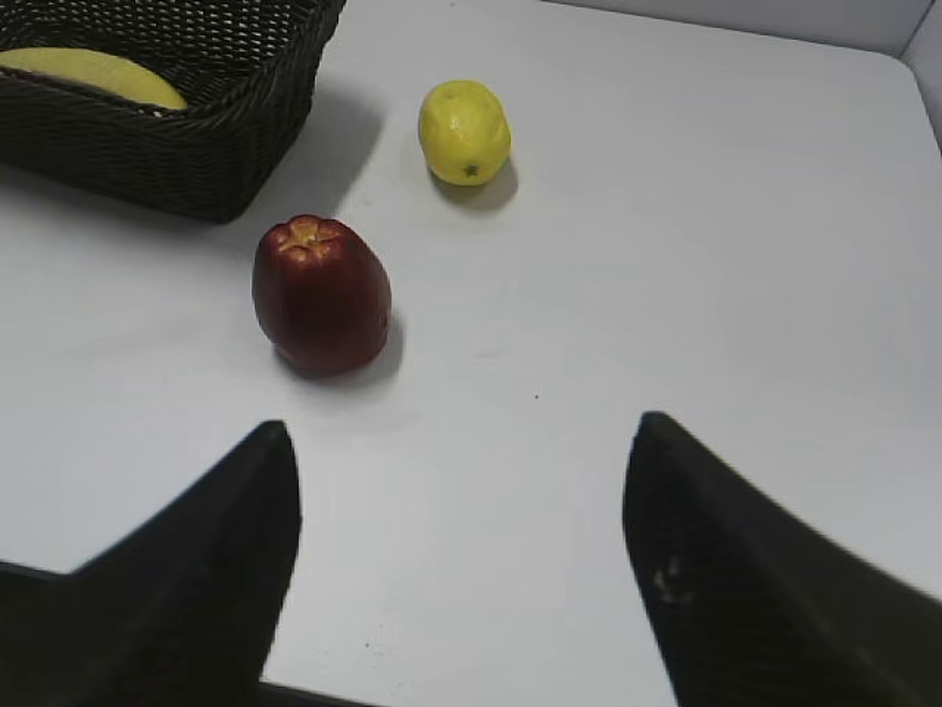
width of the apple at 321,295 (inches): 3
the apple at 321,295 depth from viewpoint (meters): 0.37
